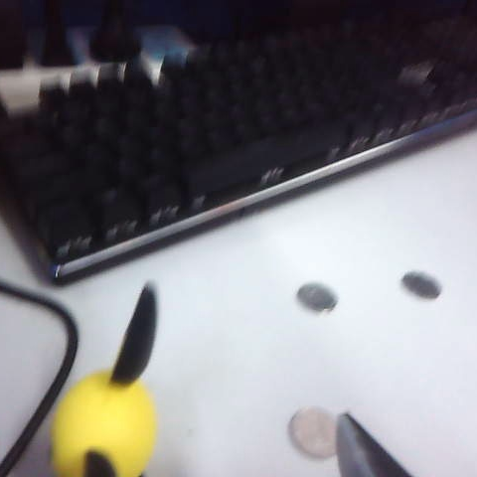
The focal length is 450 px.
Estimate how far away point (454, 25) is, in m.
0.406
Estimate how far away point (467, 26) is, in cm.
40.7
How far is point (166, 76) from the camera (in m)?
0.295
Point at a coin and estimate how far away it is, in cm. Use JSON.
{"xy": [312, 424], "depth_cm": 16.7}
